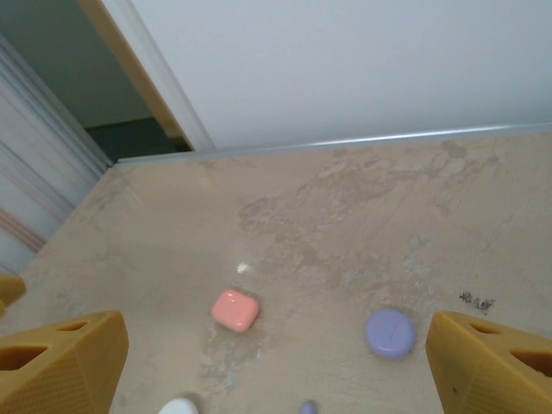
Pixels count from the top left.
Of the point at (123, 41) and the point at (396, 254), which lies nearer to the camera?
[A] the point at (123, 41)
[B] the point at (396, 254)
[B]
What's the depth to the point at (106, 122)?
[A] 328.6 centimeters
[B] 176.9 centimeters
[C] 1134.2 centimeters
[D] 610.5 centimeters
[A]
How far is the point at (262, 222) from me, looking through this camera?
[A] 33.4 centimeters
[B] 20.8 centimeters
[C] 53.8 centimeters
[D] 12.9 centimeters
[C]
